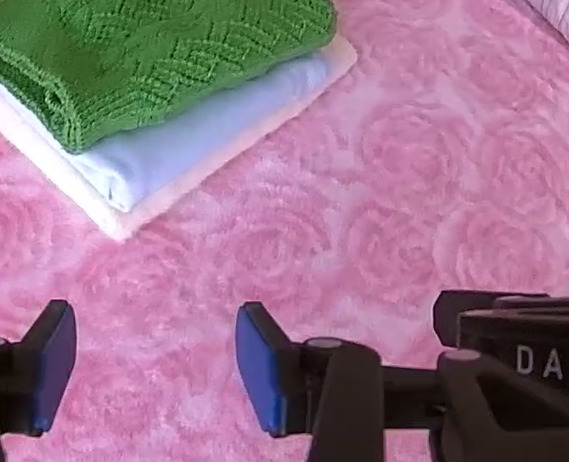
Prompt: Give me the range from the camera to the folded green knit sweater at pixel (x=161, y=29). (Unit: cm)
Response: Roughly 47.8 centimetres from the viewpoint.

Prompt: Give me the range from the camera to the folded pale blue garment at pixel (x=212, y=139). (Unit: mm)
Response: Its depth is about 503 millimetres.

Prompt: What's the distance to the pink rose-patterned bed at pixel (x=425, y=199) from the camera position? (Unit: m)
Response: Roughly 0.580 metres.

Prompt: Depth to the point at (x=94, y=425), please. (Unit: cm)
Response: Roughly 41.6 centimetres from the viewpoint.

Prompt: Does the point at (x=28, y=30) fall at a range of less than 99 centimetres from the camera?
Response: yes

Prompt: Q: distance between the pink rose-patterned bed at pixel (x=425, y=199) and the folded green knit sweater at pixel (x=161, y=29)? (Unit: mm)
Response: Around 280 millimetres.

